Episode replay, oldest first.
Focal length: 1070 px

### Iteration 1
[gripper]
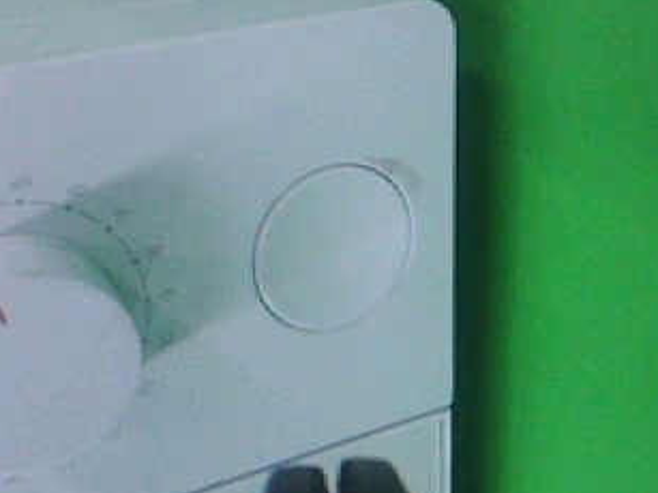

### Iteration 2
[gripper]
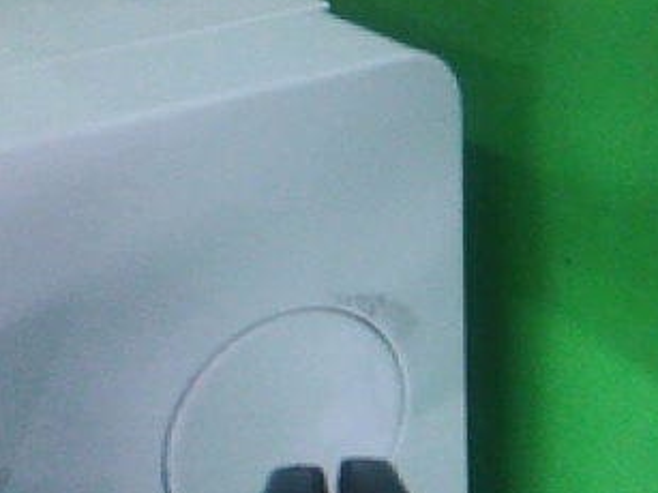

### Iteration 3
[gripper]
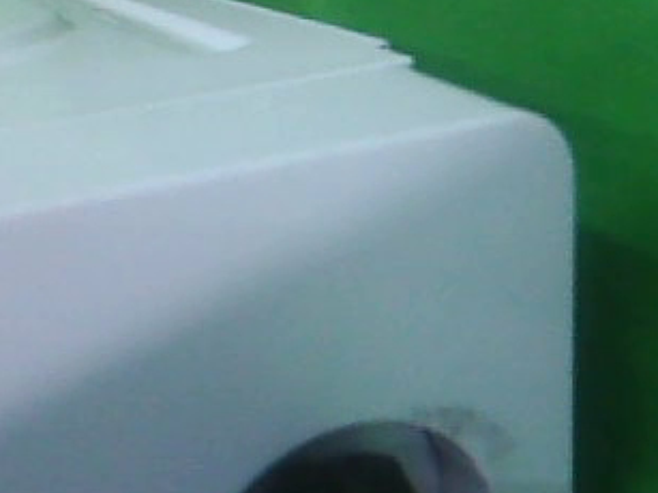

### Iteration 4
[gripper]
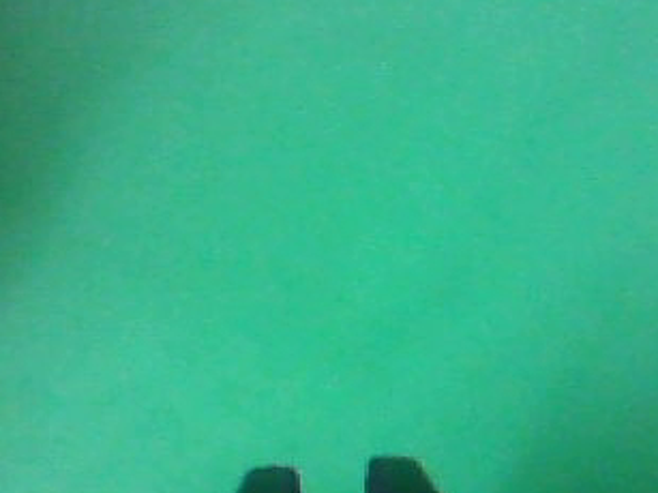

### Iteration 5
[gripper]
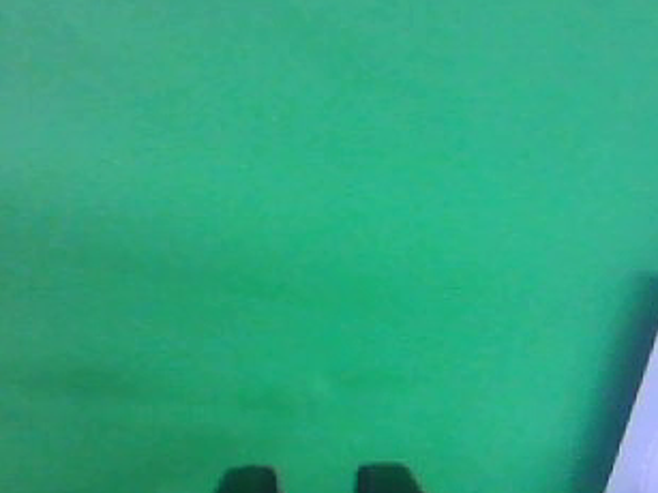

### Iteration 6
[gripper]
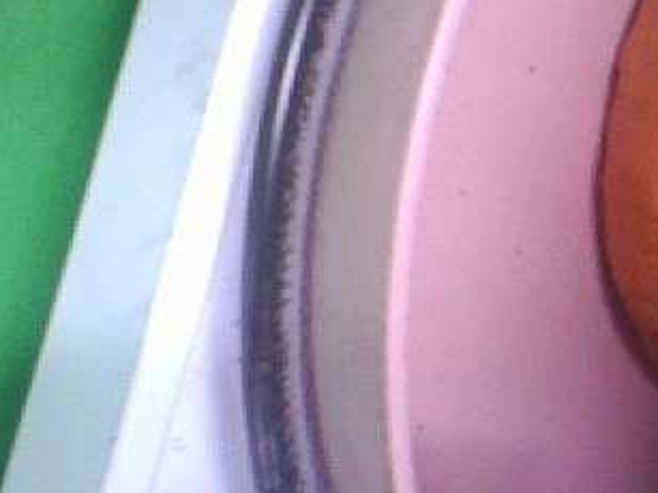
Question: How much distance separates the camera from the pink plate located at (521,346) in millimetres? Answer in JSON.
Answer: {"result_mm": 200}

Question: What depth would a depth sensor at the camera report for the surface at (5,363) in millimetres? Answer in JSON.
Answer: {"result_mm": 191}

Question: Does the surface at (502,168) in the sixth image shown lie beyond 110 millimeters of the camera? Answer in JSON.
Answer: {"result": true}

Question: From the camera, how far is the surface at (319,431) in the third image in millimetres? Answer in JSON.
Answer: {"result_mm": 103}

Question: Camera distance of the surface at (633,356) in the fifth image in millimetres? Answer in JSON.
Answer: {"result_mm": 295}

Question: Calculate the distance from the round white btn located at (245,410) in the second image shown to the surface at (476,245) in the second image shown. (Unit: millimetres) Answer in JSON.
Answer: {"result_mm": 52}

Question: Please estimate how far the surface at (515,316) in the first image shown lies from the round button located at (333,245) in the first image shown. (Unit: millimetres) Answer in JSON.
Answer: {"result_mm": 53}

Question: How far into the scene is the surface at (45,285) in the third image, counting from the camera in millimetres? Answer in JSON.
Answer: {"result_mm": 88}

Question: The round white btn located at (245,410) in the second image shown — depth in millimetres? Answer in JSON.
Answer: {"result_mm": 133}

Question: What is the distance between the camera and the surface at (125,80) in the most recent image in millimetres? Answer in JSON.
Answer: {"result_mm": 177}

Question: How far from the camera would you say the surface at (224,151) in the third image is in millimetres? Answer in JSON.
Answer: {"result_mm": 99}

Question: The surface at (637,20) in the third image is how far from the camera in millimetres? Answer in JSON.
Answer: {"result_mm": 120}

